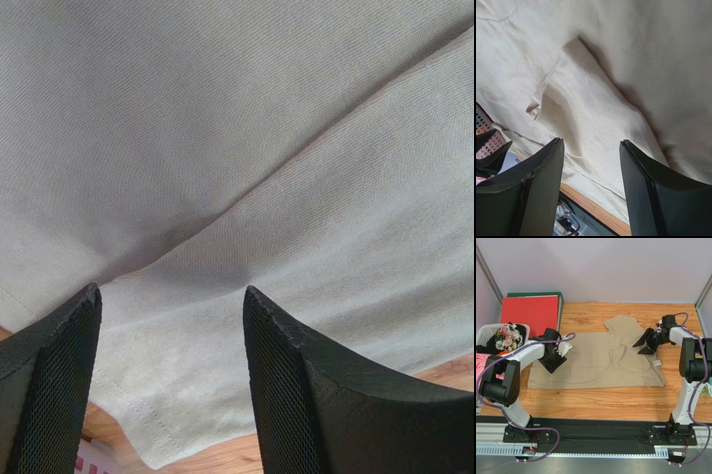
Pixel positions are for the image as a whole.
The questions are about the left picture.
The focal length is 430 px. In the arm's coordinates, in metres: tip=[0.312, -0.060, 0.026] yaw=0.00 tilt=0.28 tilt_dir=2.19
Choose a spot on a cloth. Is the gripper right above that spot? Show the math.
Cloth: pixel (221, 178)
Spot straight below the gripper: (177, 272)
Error right in the image ~ 0.013 m
Error up in the image ~ 0.038 m
Image right, in the arm's axes = (cos(yaw), sin(yaw)) = (cos(0.00), sin(0.00)) = (1.000, 0.000)
Image up, in the arm's axes = (-sin(yaw), cos(yaw)) = (0.000, 1.000)
Move = error right * image right + error up * image up = 0.013 * (1.000, 0.000) + 0.038 * (0.000, 1.000) = (0.013, 0.038) m
Target = tip + move = (0.312, -0.060) + (0.013, 0.038) = (0.325, -0.022) m
Length of the move = sqrt(0.013**2 + 0.038**2) = 0.040 m
Lined up (within 0.02 m)? 0.040 >= 0.02, so no
